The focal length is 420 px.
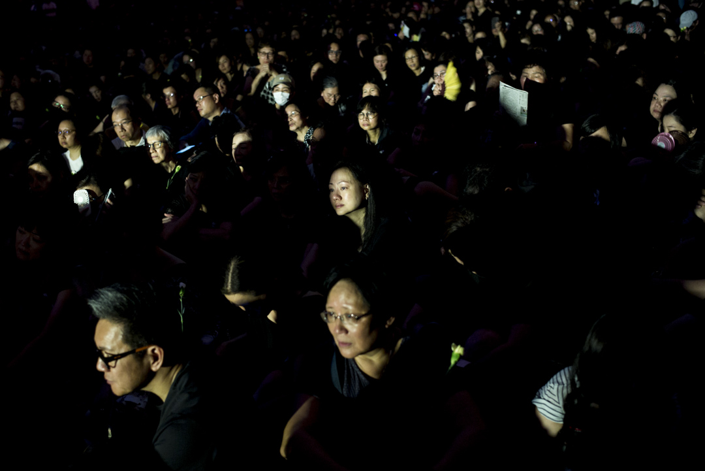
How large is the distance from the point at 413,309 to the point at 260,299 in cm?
92

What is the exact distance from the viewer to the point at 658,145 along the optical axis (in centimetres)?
371

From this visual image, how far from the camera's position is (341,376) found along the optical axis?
2.03 metres

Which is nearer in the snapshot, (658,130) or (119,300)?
(119,300)

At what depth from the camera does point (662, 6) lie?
834cm

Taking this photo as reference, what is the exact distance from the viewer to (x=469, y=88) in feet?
20.4

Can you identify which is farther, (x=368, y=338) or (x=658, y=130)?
(x=658, y=130)

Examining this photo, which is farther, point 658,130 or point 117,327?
point 658,130

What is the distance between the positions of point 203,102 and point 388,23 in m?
7.52

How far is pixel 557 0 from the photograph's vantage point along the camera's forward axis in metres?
10.2

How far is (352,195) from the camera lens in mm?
3137

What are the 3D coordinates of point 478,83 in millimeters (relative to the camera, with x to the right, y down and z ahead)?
(1948, -2336, 6551)

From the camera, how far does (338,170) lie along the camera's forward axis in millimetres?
3188

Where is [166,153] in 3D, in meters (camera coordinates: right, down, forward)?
(-2.03, -0.89, 4.64)

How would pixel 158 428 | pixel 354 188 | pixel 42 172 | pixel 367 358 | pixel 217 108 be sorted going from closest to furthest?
pixel 158 428
pixel 367 358
pixel 354 188
pixel 42 172
pixel 217 108

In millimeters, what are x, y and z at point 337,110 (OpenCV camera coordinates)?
(-206, -1750, 5961)

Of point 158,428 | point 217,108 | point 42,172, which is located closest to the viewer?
point 158,428

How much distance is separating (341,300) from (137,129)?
14.0 ft

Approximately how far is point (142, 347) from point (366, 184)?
1.91 meters

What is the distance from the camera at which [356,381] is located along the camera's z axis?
2004mm

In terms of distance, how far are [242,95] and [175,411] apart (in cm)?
629

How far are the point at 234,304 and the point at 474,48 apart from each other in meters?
6.96

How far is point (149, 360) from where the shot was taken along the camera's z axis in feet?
6.04
